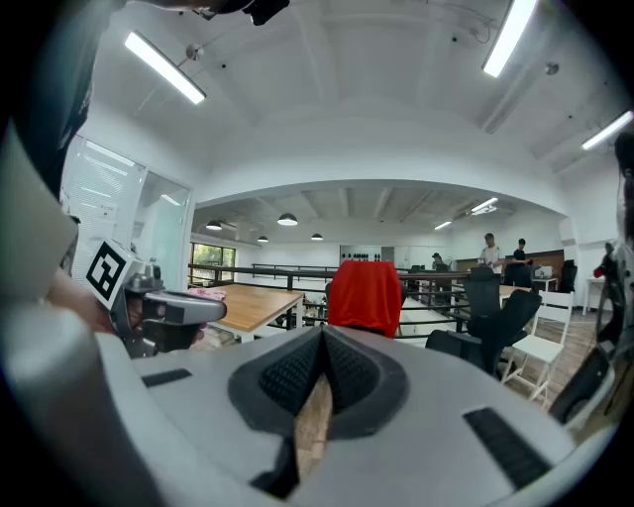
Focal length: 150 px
Let me know the depth of the red garment @ [366, 295].
80 cm
Let me know the depth of the spot at [226, 147].
255 cm
Let me know the depth of the spot at [308, 181].
201 cm
Let me know the depth of the spot at [238, 194].
229 cm
Let me know the depth of the spot at [372, 157].
187 cm
